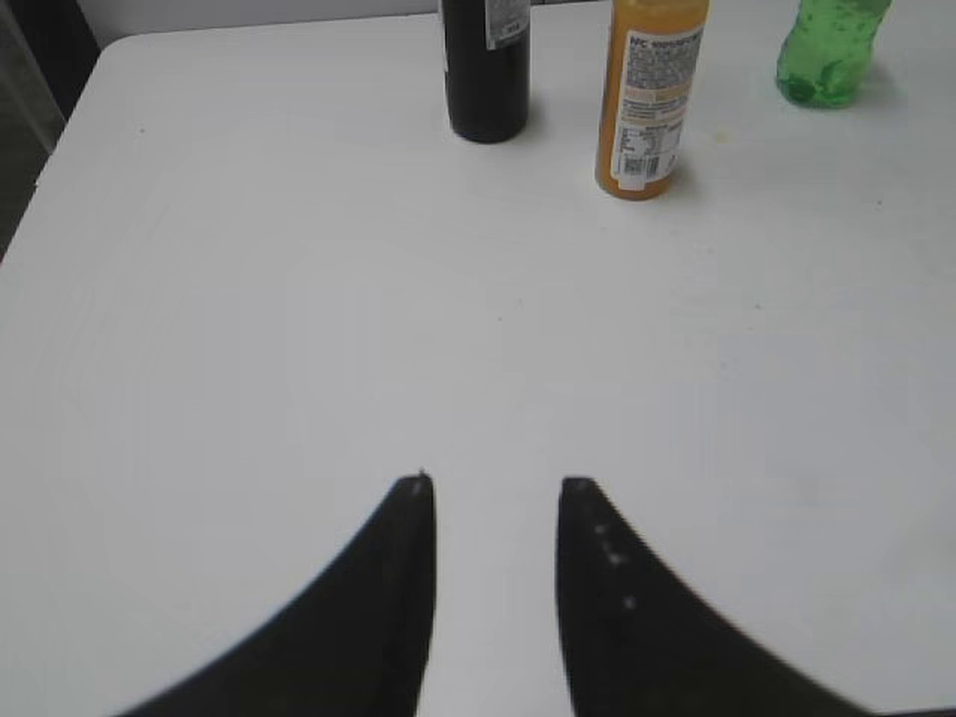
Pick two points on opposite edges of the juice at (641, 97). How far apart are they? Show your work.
Real size ≈ 4.8 cm
Opposite edges: (604, 93), (687, 102)
Apparent size = √((687 - 604)² + (102 - 93)²) = 83 px
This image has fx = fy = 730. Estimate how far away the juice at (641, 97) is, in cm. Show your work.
Depth = focal length · real size / apparent size = 730 · 4.8 / 83 = 42.2 cm
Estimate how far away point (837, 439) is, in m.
0.369
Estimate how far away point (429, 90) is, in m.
0.572
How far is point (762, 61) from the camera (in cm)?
57.6
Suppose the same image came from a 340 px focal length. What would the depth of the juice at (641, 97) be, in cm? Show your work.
Depth = focal length · real size / apparent size = 340 · 4.8 / 83 = 19.7 cm
